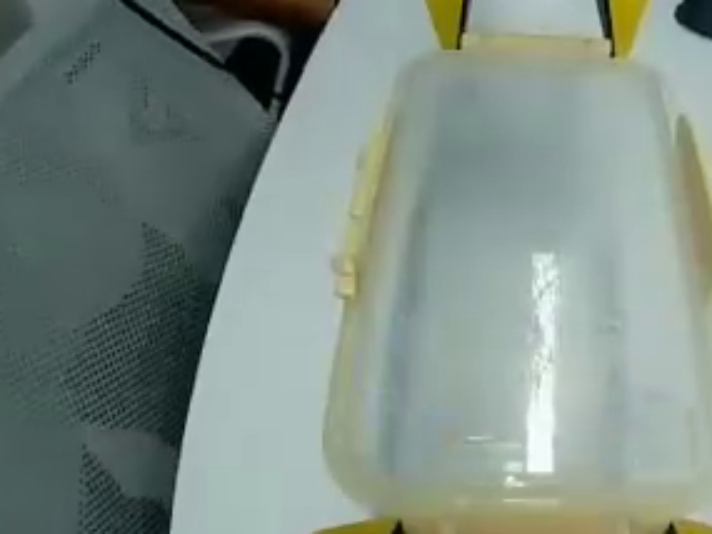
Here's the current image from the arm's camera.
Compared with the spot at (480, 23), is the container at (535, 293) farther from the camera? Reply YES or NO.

NO

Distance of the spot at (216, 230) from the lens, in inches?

13.5 inches

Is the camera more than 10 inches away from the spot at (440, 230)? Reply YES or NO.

NO

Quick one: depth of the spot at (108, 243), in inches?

11.2 inches

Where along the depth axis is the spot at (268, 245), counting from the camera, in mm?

314 millimetres

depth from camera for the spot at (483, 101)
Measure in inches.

8.2 inches

